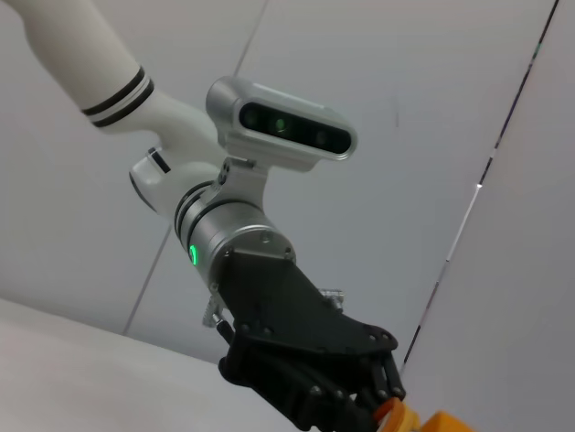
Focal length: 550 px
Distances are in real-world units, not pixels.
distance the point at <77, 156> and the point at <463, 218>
59.8 cm

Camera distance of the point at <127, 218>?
79.5 cm

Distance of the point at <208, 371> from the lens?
77.4 cm

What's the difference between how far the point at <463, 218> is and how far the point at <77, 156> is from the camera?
13.5 cm

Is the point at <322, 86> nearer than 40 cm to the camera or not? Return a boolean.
false

